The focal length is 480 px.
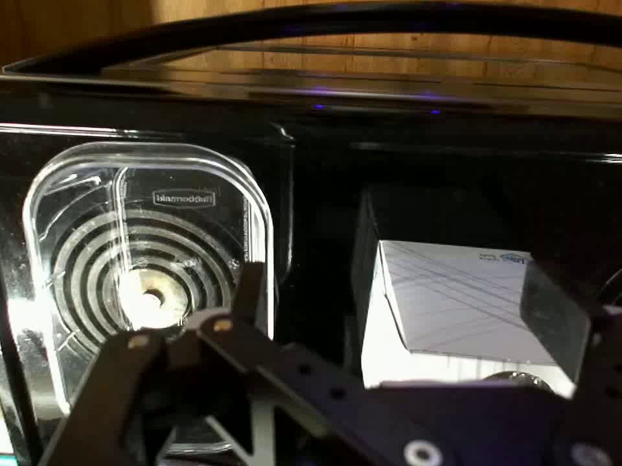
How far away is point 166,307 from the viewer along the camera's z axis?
0.359m

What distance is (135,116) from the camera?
1.020ft

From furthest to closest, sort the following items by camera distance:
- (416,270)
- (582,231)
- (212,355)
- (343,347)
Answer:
(343,347) > (582,231) > (416,270) > (212,355)

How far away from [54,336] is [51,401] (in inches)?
3.01

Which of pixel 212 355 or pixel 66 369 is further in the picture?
pixel 66 369

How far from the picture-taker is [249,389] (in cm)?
9.7

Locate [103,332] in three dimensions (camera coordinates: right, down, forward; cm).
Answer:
(-16.4, 7.9, 37.4)

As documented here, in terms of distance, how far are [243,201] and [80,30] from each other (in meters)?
1.049

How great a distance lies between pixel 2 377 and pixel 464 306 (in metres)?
0.381

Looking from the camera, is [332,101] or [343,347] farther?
[343,347]

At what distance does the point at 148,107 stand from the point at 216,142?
4.9 centimetres

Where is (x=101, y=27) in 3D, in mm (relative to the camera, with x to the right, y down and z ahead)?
(-495, -486, 1121)

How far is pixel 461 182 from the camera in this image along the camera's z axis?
12.99 inches

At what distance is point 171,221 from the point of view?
1.098 ft

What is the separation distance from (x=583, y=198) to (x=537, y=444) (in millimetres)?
307

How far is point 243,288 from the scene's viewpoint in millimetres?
137

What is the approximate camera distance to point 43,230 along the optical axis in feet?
1.123

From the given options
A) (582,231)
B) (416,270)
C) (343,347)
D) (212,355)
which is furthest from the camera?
(343,347)

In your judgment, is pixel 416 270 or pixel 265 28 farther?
pixel 265 28

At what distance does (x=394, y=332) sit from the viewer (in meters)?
0.254

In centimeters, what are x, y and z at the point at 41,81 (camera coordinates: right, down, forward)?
(-18.5, -10.4, 32.5)

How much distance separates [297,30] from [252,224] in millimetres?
155

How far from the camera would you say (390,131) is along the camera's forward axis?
31.4 cm
